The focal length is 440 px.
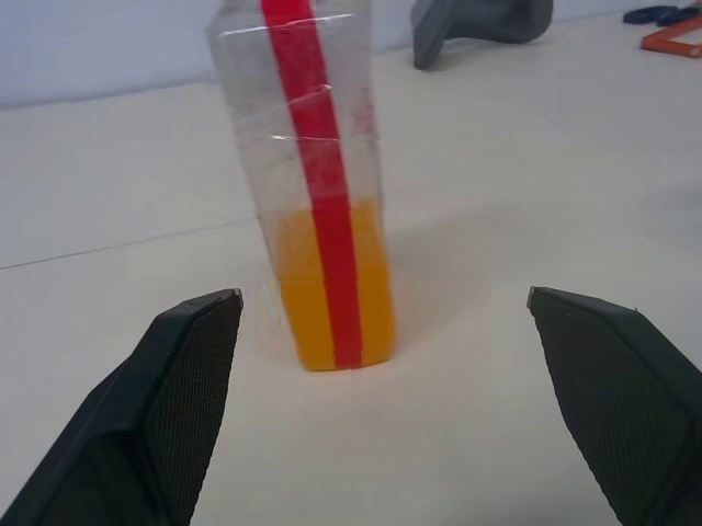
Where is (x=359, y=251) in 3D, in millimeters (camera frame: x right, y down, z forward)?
(3, -5, 161)

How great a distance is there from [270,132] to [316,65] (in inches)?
0.99

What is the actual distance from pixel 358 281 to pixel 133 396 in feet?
0.369

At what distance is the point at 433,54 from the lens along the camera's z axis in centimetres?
47.8

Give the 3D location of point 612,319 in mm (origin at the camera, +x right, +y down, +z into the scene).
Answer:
(46, 9, 75)

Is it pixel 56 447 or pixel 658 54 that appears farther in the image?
pixel 658 54

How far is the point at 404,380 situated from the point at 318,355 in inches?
1.46

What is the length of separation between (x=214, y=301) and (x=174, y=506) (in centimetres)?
3.8

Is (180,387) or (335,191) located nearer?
(180,387)

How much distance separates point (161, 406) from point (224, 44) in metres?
0.105

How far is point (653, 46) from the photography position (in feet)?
1.528

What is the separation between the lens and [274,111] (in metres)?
0.134

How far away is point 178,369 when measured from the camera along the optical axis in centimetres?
6.7

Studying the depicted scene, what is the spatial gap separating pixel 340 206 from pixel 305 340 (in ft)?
0.198

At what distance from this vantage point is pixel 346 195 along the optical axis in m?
0.149

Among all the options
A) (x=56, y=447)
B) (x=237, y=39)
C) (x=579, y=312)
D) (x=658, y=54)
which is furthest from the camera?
(x=658, y=54)

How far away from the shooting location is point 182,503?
68 mm

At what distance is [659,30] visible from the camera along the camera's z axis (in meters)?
0.522

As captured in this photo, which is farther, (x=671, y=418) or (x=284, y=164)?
(x=284, y=164)

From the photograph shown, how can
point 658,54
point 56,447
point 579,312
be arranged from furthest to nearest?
point 658,54 > point 579,312 > point 56,447

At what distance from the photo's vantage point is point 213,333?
83mm

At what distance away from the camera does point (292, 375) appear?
18.8 centimetres

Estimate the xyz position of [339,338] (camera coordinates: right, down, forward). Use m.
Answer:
(-0.004, 0.030, 0.179)
